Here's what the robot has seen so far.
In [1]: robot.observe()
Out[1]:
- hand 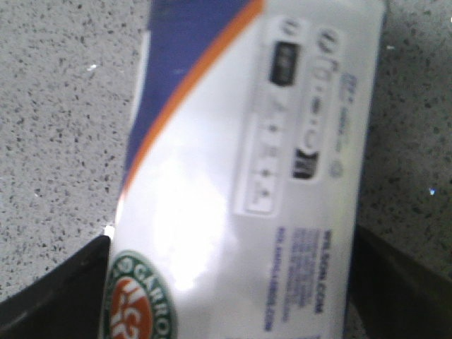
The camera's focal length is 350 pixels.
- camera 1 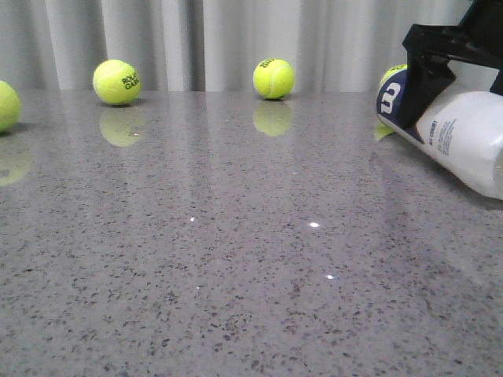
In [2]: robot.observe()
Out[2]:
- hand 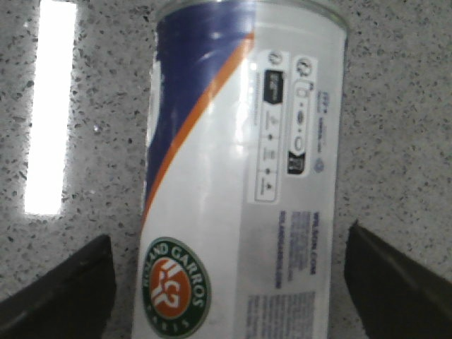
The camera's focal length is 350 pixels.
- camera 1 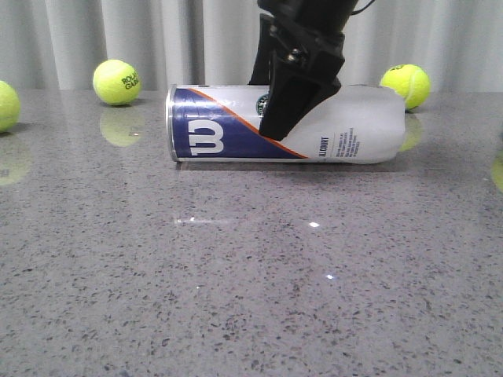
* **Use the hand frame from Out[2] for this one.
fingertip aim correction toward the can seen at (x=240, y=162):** right by 0.002 m / up by 0.037 m
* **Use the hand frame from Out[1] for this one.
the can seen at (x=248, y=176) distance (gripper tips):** 0.051 m
